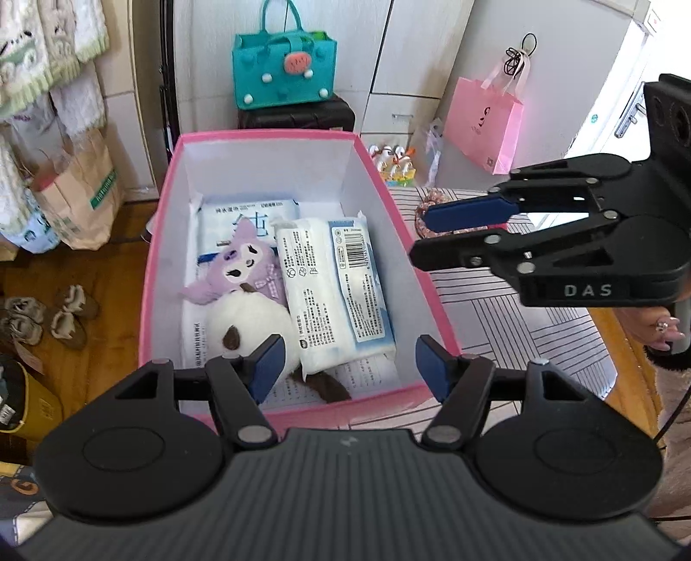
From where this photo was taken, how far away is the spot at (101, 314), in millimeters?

893

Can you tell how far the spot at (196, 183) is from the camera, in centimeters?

34.6

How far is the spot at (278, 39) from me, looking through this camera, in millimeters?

718

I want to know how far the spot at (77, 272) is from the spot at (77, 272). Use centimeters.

0.3

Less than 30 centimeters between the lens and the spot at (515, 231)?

no

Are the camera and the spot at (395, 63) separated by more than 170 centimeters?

no

